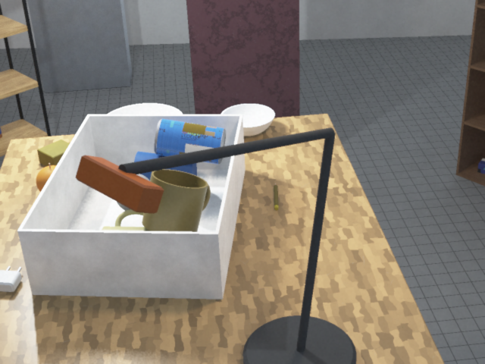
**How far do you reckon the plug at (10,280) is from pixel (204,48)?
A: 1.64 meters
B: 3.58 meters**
A

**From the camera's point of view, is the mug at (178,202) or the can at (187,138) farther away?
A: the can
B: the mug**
A

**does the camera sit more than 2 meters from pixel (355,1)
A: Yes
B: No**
A

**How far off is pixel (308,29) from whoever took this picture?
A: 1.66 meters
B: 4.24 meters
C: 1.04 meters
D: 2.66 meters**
B

